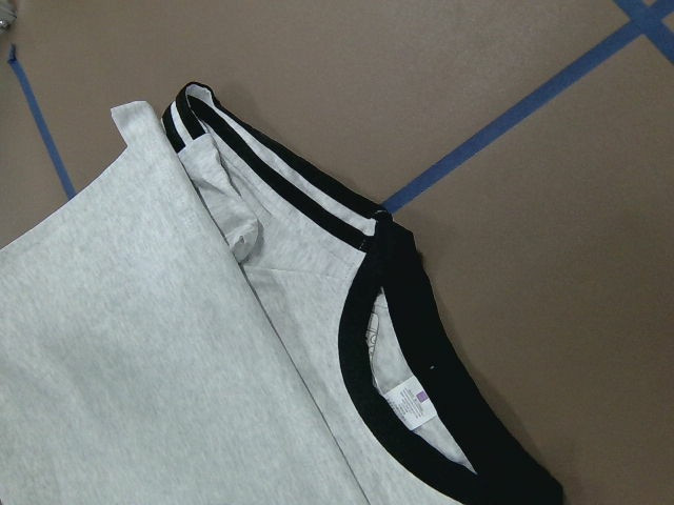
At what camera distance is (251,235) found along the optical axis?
0.346m

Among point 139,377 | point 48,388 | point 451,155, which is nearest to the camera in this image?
point 451,155

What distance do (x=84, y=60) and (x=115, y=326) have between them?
238 millimetres

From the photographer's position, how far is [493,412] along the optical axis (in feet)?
0.893

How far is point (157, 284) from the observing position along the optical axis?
373 mm

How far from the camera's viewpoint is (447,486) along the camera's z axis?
0.911ft

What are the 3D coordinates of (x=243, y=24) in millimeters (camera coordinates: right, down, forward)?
(-71, -169, 363)

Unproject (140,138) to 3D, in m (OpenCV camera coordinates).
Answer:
(-0.159, -0.091, 0.391)

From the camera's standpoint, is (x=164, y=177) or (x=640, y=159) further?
(x=164, y=177)

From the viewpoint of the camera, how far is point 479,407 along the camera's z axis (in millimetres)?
275

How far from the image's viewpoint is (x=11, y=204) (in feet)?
1.481

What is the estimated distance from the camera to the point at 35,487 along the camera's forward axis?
1.327 ft

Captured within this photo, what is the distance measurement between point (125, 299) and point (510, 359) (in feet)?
0.944

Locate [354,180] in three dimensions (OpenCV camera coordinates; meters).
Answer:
(0.010, -0.046, 0.318)

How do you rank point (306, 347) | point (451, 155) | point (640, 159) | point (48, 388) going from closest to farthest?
1. point (640, 159)
2. point (451, 155)
3. point (306, 347)
4. point (48, 388)

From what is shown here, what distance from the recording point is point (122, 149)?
40.2cm

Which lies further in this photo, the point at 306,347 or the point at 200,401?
the point at 200,401

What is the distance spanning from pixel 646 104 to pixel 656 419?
0.534 feet

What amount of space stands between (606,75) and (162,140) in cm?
30.7

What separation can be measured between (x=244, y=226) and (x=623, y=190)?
0.237 metres

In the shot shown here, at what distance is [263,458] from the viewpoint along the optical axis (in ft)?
1.069

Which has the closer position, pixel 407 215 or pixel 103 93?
pixel 407 215

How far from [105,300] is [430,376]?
266 mm
